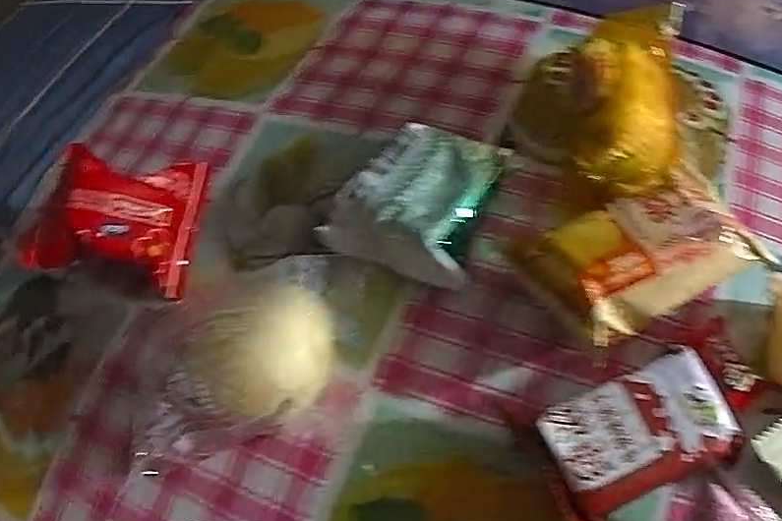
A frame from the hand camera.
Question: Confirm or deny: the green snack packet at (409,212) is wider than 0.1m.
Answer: no

